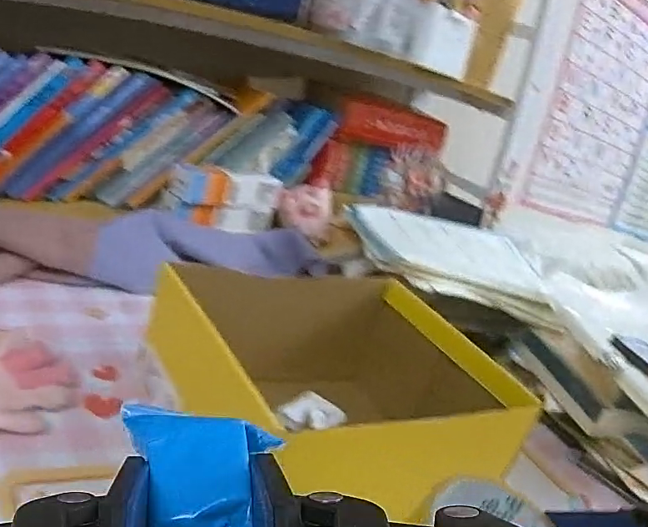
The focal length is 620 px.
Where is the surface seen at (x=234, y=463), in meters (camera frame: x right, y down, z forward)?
(-0.019, 0.044, 0.130)

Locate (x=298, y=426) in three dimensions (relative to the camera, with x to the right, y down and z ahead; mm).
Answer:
(-19, 129, 486)

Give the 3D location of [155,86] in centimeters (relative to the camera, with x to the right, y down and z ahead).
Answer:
(-20.9, -23.1, 75.8)

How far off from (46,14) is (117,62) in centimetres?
17.4

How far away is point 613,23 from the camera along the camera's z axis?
4.784 feet

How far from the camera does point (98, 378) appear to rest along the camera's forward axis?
19.58 inches

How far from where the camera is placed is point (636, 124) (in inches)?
66.23

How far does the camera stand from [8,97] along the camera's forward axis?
66.3 cm

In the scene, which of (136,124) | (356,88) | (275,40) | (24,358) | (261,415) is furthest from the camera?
(356,88)

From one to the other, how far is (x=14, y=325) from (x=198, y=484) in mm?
483

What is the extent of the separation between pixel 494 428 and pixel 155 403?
0.259m

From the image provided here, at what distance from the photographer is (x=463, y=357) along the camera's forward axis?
1.695 ft

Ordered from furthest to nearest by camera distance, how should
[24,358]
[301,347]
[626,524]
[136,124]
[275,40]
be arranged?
[275,40], [136,124], [301,347], [24,358], [626,524]

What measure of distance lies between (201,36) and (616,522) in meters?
0.848

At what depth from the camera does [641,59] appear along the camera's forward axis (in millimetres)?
1576

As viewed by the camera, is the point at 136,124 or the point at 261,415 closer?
the point at 261,415

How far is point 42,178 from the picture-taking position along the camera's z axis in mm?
726

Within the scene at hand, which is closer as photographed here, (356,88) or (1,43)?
(1,43)

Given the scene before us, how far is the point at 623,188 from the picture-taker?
1.774 metres

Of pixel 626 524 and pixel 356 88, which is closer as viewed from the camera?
pixel 626 524

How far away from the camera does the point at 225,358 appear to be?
371 mm

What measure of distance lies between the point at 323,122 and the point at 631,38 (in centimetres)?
114.6

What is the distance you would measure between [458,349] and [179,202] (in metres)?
0.423
